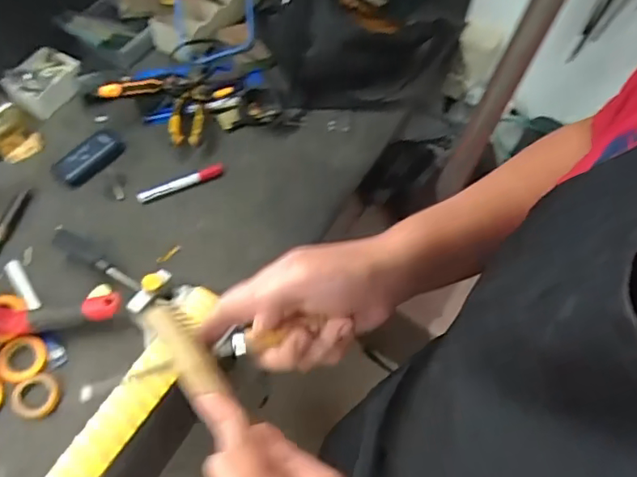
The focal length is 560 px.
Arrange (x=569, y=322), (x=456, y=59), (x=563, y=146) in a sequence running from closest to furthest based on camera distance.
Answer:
(x=569, y=322) < (x=563, y=146) < (x=456, y=59)

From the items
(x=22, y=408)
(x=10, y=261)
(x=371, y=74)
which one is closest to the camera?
(x=22, y=408)

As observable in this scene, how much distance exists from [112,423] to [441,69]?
832mm

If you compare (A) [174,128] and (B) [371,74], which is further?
(B) [371,74]

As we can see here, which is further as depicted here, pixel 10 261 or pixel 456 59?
pixel 456 59

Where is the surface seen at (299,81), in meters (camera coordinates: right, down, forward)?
(-0.033, -0.265, 0.936)

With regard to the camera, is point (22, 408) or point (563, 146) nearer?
point (563, 146)

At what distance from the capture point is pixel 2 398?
684mm

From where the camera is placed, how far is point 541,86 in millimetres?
1072

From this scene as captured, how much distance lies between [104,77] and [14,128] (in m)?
0.17

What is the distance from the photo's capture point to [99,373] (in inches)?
29.38

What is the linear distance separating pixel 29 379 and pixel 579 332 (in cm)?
69.5

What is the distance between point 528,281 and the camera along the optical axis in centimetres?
27.8

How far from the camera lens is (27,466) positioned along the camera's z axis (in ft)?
2.21

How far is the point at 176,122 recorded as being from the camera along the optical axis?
86.5 cm

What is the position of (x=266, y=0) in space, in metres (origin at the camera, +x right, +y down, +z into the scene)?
(-0.098, -0.452, 1.053)

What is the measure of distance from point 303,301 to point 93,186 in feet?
1.87

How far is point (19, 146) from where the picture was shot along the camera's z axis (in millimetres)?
881

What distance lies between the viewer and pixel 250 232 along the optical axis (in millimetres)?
864

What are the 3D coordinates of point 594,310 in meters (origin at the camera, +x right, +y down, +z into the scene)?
(0.100, 0.026, 0.203)

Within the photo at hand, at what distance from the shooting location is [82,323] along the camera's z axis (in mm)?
744

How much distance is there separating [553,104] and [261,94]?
0.57 meters

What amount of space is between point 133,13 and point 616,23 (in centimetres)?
80.7
